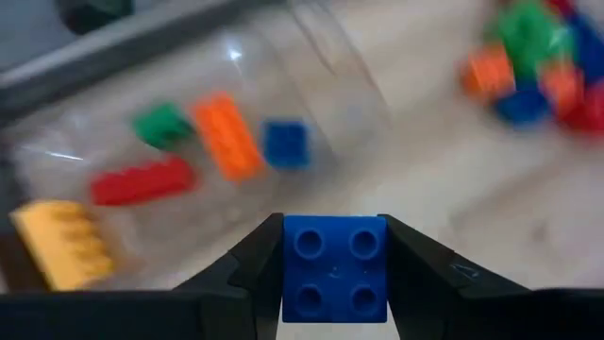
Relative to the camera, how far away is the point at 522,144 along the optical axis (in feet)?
0.862

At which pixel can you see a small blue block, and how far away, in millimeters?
(335, 267), 87 millimeters

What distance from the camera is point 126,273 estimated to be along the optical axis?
235 mm

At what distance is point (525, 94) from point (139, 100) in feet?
1.042

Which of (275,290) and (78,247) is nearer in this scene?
(275,290)

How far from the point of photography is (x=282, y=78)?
0.261 metres

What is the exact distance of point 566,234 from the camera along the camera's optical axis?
0.254 m

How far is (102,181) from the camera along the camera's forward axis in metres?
0.210

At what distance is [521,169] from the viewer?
26.0 centimetres

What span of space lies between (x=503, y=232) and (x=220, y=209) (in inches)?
9.22

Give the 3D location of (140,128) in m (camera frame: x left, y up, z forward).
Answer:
(0.114, 0.030, 0.211)

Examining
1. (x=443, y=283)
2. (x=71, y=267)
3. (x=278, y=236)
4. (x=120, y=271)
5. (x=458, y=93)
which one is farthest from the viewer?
(x=458, y=93)

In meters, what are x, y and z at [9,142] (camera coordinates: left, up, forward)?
(0.237, 0.025, 0.243)

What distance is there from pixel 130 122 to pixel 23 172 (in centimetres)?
9.2

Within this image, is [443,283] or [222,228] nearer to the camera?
[443,283]

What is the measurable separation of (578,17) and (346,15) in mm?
193

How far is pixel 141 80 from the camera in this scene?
0.255m

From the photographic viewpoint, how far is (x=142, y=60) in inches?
10.03
